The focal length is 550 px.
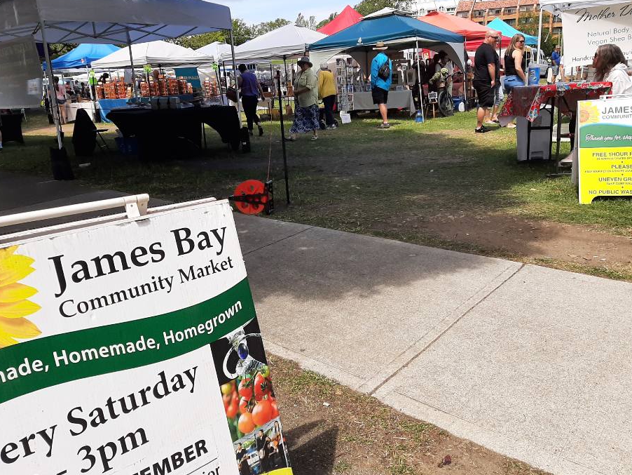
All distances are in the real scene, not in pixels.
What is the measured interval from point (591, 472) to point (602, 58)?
20.3 ft

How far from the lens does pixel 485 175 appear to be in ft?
25.6

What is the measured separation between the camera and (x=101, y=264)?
162 cm

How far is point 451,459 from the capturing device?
2.34 m

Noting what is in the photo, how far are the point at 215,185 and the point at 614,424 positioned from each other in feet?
21.5

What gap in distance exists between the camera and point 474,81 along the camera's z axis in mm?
11740

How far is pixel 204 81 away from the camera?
28300mm

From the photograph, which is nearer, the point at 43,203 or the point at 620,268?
the point at 620,268

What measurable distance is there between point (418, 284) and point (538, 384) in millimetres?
1415

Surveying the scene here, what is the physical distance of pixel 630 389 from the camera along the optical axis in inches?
106

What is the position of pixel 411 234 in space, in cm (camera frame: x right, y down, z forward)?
(92, -3, 533)

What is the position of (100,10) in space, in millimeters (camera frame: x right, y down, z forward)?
(-3532, -3724, 9070)

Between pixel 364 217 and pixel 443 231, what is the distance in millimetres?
957

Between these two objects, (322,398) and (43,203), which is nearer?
(322,398)

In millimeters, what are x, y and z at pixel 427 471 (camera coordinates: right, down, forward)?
(461, 965, 2288)

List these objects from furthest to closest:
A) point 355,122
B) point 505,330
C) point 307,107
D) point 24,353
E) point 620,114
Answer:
1. point 355,122
2. point 307,107
3. point 620,114
4. point 505,330
5. point 24,353

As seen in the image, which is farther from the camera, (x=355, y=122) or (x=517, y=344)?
(x=355, y=122)

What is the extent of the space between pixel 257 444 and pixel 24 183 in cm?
888

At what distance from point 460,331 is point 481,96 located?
966 centimetres

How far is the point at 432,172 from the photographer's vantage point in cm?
823

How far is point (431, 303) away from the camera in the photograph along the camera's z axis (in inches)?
149

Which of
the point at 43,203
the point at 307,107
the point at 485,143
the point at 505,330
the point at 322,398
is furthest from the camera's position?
the point at 307,107

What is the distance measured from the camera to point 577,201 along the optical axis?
6057 mm
